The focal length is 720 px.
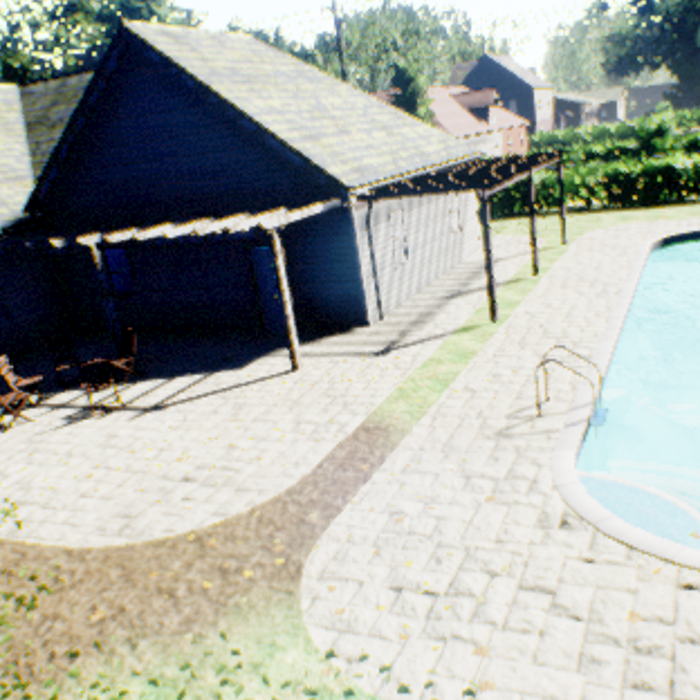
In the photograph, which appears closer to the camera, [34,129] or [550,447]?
[550,447]

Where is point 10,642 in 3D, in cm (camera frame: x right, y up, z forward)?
(-356, -309, 777)

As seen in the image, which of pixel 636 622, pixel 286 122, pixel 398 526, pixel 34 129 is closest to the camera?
pixel 636 622

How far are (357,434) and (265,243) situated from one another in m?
8.31

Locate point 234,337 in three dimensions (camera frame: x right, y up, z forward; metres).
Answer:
(-2.97, 0.32, 19.03)

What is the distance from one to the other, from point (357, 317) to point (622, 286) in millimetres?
6822

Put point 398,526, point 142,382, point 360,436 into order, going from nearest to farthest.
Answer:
1. point 398,526
2. point 360,436
3. point 142,382

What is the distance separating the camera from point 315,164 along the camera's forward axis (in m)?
16.7

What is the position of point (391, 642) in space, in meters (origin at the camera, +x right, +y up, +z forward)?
(0.41, -2.76, 6.72)

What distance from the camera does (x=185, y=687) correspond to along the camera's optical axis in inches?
257

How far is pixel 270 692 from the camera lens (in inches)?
252

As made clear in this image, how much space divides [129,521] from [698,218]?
2369cm

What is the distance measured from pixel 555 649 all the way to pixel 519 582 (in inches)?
41.1

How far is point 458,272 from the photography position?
900 inches

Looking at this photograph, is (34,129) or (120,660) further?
(34,129)

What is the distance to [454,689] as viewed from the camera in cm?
602

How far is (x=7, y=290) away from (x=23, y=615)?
1440 centimetres

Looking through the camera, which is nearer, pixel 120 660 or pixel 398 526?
pixel 120 660

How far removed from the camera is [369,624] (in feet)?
23.1

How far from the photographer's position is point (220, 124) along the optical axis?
59.0 ft

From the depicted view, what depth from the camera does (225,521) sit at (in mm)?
9542

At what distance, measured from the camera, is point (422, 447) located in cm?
1073

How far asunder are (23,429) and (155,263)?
7102 mm
